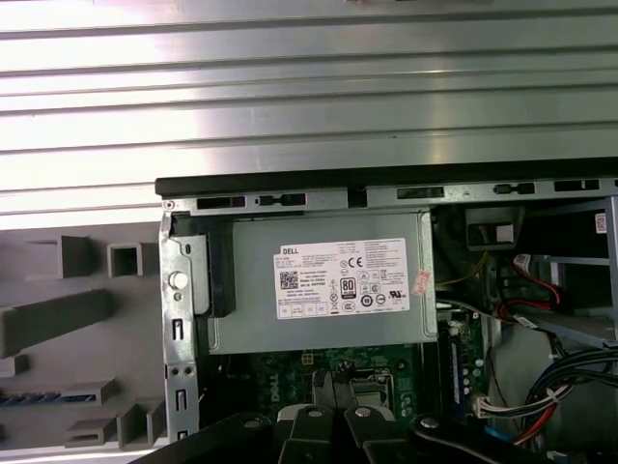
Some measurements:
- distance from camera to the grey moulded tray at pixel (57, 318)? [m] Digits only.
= 0.293
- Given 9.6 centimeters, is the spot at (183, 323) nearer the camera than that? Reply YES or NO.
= NO
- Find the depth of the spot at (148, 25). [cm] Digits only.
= 38.4
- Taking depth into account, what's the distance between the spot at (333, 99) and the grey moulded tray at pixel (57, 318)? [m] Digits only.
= 0.313
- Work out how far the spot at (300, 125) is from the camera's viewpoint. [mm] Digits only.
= 384
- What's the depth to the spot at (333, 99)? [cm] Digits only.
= 38.6
